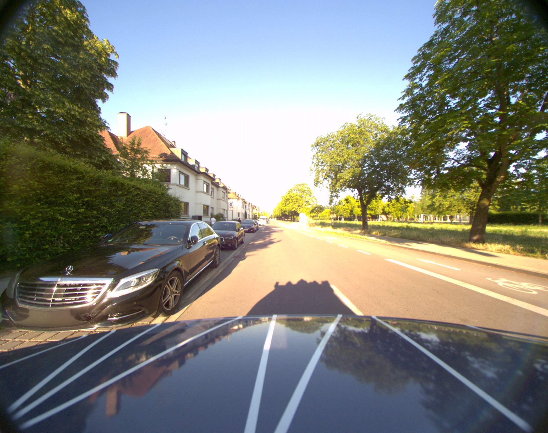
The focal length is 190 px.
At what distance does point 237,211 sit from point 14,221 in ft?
155

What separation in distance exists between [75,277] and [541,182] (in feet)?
51.9

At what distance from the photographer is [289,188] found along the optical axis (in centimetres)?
5771

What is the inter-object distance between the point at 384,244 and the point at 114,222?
12.4 metres

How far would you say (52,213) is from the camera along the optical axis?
505 cm

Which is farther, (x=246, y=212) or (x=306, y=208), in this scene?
(x=246, y=212)

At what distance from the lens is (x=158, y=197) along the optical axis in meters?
9.90

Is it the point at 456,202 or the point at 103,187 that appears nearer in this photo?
the point at 103,187

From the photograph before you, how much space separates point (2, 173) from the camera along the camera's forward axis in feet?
13.3

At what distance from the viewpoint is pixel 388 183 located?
16.5 meters

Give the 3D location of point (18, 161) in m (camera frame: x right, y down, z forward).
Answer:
(-5.85, -1.30, 4.38)

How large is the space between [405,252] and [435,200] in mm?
33184

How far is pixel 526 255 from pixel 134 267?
451 inches

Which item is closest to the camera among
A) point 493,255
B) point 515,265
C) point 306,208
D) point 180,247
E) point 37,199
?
point 180,247

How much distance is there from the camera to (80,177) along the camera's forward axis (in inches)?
228

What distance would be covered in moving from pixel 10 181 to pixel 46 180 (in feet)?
2.42

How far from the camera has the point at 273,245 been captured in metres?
12.0

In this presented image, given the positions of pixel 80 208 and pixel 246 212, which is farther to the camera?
pixel 246 212

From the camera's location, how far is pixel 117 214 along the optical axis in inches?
289

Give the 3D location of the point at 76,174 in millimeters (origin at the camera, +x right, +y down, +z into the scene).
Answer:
(-5742, -1262, 5573)

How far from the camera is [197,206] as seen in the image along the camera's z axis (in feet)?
76.5

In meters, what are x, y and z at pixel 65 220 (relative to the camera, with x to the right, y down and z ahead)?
(-5.93, 0.06, 5.45)

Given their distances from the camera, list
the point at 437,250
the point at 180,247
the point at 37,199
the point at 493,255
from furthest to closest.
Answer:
the point at 437,250
the point at 493,255
the point at 37,199
the point at 180,247
